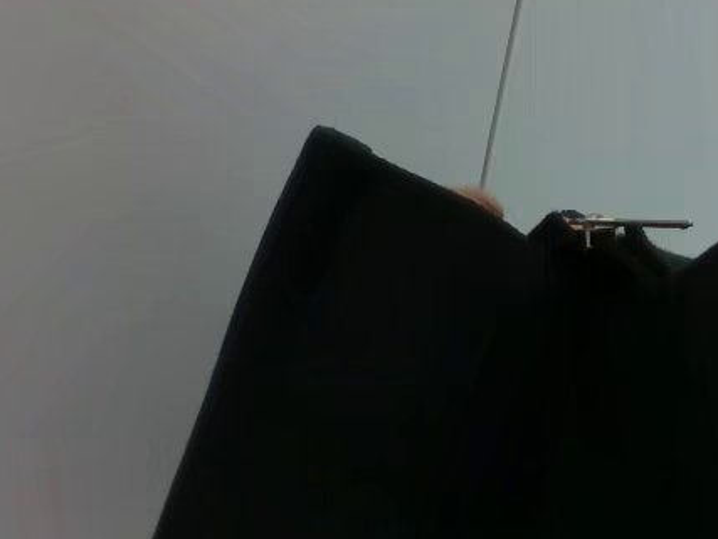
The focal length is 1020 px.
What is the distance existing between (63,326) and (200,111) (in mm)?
117

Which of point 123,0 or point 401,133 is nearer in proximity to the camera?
point 123,0

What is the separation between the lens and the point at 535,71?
2.028 ft

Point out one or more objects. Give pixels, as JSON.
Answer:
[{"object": "small metal slider", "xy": [606, 222]}]

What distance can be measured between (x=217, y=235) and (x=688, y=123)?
404mm

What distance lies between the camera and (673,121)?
0.74 m

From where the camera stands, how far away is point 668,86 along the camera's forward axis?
72.3 centimetres

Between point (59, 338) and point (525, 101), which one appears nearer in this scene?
point (59, 338)

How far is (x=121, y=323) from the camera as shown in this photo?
489 mm

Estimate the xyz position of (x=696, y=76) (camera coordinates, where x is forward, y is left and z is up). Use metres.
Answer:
(0.743, -0.245, 0.140)

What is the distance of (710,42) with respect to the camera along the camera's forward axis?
743 mm

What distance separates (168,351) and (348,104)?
0.512 ft

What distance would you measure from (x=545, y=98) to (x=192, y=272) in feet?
0.84

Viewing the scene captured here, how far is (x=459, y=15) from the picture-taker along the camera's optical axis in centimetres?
56.8

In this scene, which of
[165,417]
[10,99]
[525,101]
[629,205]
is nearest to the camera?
[10,99]

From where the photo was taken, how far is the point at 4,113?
43.2cm

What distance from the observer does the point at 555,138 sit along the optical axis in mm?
647

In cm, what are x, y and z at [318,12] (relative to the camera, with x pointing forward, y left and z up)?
(50.9, 1.9, 12.6)
